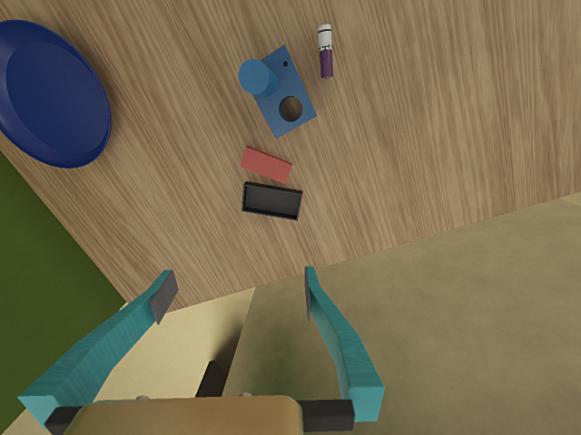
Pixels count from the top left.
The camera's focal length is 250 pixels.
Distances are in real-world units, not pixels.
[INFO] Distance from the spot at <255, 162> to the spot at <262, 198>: 6 cm
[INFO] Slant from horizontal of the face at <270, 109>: 0°
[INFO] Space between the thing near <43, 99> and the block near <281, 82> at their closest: 17 cm
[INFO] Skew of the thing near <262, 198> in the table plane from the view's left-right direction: 9°
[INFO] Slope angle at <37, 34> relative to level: 43°
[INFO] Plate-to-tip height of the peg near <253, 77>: 6 cm
